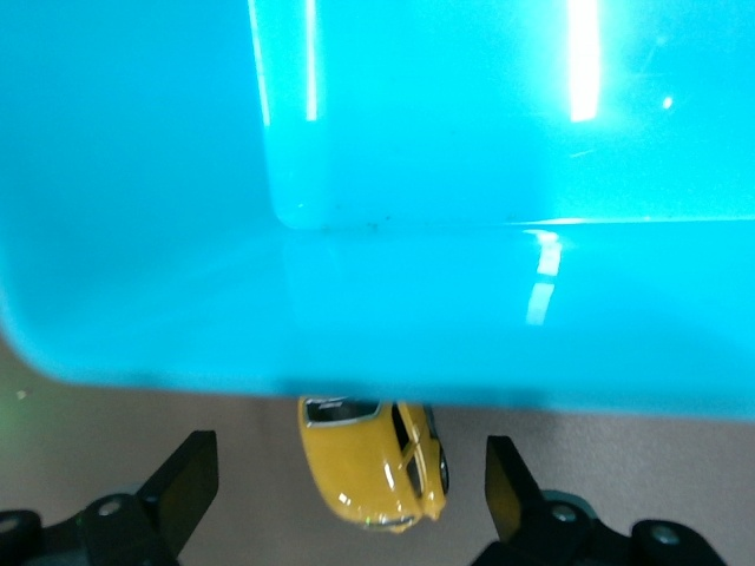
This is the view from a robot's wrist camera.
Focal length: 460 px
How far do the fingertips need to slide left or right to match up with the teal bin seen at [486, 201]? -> right: 4.7 centimetres
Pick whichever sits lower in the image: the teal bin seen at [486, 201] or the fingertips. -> the fingertips
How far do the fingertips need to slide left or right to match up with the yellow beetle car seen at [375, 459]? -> right: 0.8 centimetres
